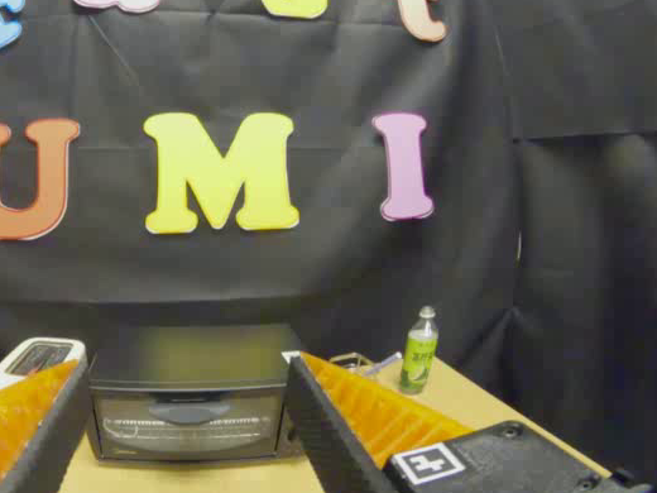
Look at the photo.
additional distance the green bottle at x=417, y=350 beyond point x=257, y=343:
12.9 centimeters
more remote of point x=397, y=383 and the dark toaster oven at x=190, y=398:
Point x=397, y=383
estimated depth of point x=159, y=62:
82.6 centimeters
range to point x=257, y=9:
90.5 centimeters
point x=305, y=89 distance from lens:
97.5 centimeters
point x=518, y=157 or point x=206, y=382 in front:
Point x=206, y=382
